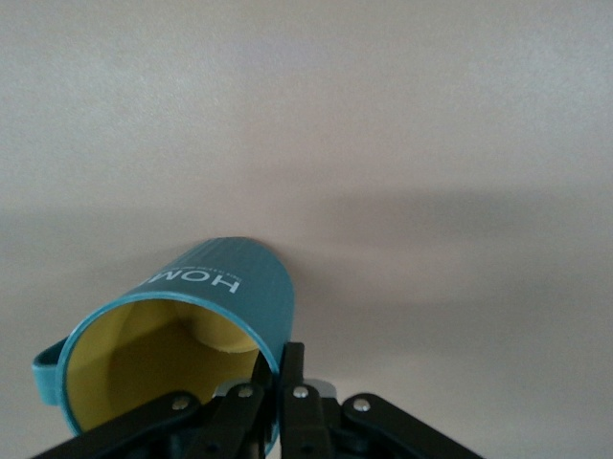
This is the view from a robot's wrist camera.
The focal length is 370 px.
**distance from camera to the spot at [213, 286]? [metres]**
0.14

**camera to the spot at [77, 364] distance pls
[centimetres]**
14

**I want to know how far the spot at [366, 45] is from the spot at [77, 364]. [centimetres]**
20

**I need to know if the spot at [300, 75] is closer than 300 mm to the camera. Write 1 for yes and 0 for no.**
1

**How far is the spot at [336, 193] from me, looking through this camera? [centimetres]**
22

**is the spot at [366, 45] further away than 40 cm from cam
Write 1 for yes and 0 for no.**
0

